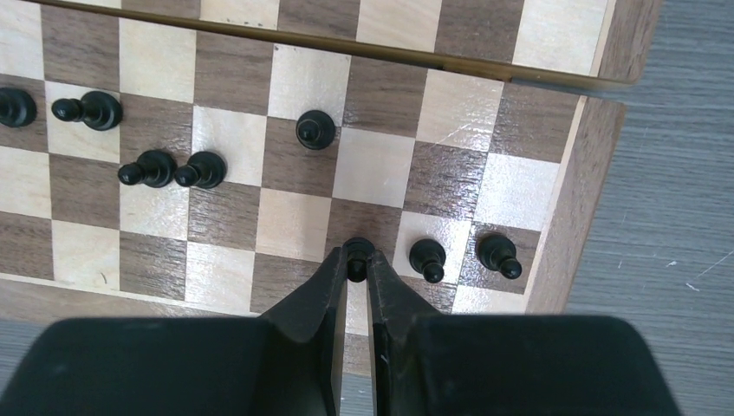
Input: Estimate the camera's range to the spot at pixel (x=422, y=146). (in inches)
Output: 6.1
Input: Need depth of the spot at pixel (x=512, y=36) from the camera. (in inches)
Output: 5.7
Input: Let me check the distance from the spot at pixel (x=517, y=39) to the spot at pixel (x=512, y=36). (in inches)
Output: 0.1
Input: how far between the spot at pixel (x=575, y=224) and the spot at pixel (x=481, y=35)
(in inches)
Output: 3.5
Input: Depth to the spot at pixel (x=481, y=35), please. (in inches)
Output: 5.7
